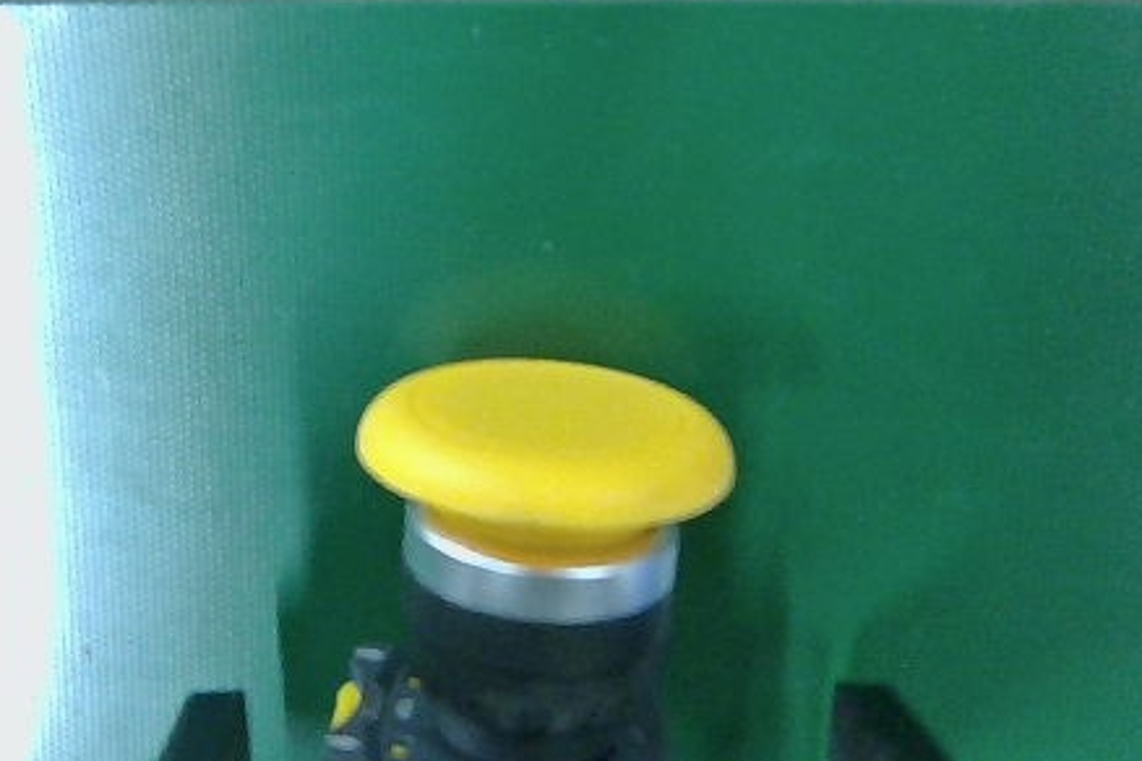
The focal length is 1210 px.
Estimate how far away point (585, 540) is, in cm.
12.9
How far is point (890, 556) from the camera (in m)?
0.15
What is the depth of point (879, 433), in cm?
14.6
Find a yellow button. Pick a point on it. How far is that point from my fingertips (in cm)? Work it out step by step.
Where the fingertips would meet: pixel (535, 736), depth ≈ 16.0 cm
Yellow button: pixel (548, 462), depth ≈ 12.8 cm
Ahead = object depth − fingertip depth = 12.8 − 16.0 = -3.2 cm
Right of the fingertips ≈ -0.1 cm
Down from the fingertips ≈ -4.0 cm
Total distance = √(ahead² + right² + down²) = √((-3.2)² + (-0.1)² + (-4.0)²) = 5.1 cm
